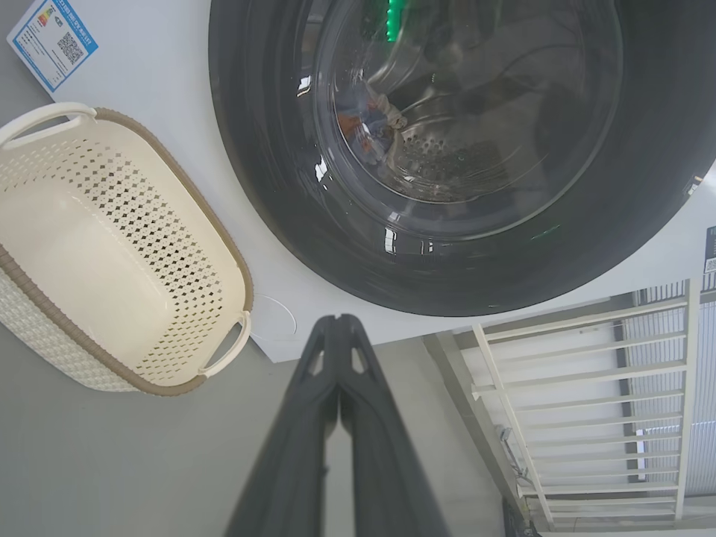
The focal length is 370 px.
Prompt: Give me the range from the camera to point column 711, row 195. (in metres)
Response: About 0.353 m.

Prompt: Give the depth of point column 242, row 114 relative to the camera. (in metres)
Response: About 0.355 m.

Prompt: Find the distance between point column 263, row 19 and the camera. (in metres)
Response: About 0.310 m.

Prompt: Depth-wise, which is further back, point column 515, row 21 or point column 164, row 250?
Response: Point column 164, row 250.

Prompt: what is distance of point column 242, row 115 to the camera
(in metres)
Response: About 0.355 m.

